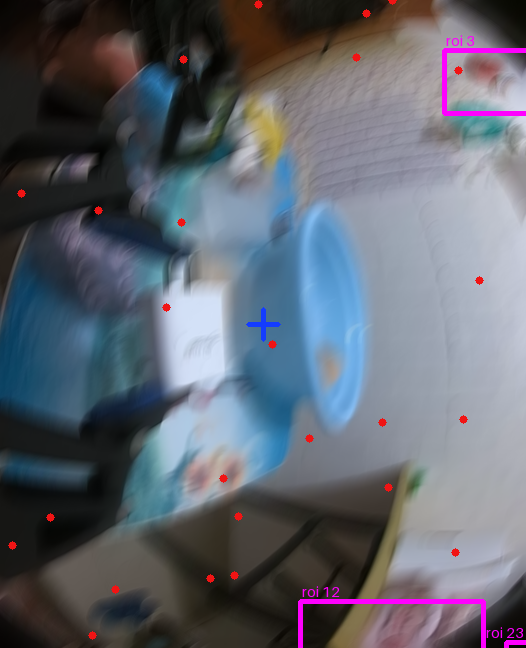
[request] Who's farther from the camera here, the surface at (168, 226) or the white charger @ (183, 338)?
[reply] the surface at (168, 226)
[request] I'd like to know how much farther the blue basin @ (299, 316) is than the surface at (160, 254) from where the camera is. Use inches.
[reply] approximately 2.9 inches
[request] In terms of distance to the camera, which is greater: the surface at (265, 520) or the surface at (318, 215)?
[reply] the surface at (265, 520)
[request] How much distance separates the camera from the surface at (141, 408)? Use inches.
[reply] approximately 3.1 inches
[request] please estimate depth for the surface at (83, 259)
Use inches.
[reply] approximately 5.1 inches
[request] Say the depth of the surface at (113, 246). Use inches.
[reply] approximately 5.8 inches
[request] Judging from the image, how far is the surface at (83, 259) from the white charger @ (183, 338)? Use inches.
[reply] approximately 3.8 inches
